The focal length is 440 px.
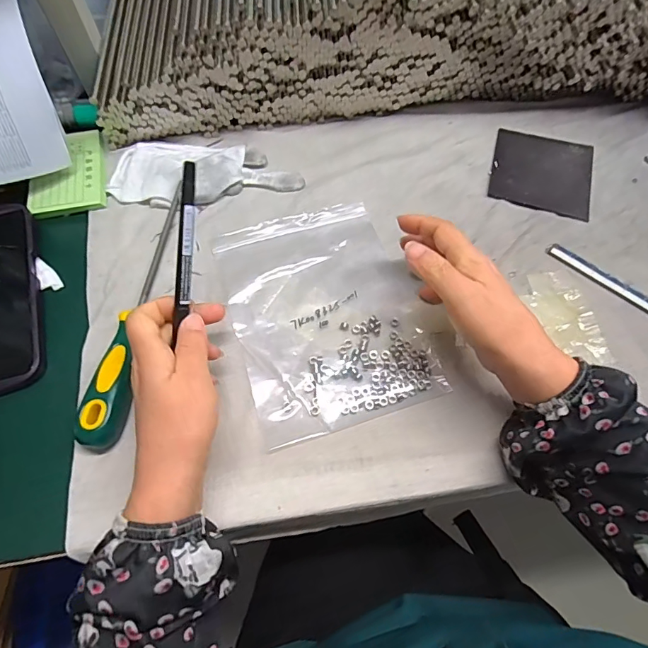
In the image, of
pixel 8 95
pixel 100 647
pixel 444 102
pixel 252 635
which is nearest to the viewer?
pixel 100 647

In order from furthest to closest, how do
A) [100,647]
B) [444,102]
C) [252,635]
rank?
[444,102] > [252,635] > [100,647]

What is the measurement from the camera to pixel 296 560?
0.449 meters

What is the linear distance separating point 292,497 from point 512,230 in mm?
311

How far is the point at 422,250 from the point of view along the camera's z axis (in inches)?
11.77

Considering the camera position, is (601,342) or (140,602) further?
(601,342)

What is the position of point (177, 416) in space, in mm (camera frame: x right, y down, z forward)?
(-83, 52, 251)

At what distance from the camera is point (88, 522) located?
0.302 m

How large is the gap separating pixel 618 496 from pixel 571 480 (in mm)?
26

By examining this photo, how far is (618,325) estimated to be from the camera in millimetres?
374

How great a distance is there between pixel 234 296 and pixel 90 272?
0.428 feet

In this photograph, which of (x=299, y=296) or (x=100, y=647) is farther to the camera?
(x=299, y=296)

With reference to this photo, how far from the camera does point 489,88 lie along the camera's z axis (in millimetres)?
481

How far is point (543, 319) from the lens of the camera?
1.246 ft

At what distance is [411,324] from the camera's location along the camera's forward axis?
1.220 feet

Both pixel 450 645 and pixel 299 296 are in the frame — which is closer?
pixel 450 645

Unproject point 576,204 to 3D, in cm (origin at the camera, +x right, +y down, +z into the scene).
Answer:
(24.7, -11.7, 43.3)

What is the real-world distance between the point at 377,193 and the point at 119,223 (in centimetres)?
24.6

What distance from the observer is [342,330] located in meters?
0.370

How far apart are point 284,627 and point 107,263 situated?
375 mm

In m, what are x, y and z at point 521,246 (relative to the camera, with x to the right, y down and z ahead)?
(0.183, -0.072, 0.410)

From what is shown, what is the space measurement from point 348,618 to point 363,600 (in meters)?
0.021

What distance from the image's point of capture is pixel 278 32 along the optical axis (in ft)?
1.215
